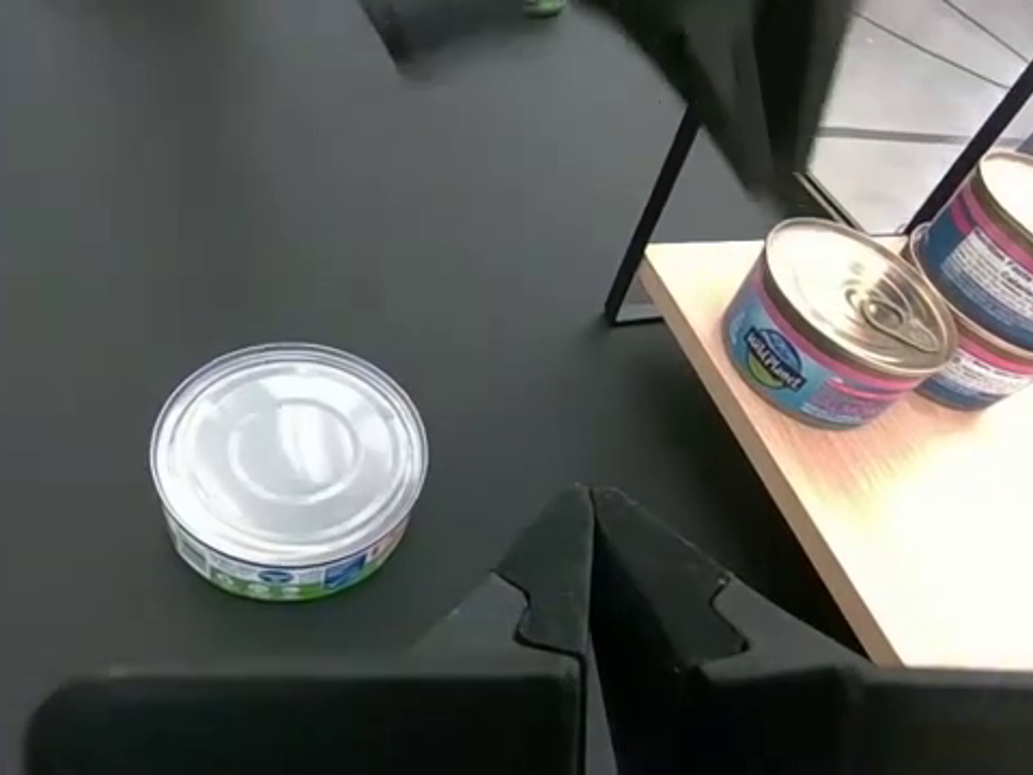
Compute the depth of the silver-lid tin in camera coordinates.
=> 21.9 cm
What's the minimum gripper opening that fits around the silver-lid tin?
=> 8.1 cm
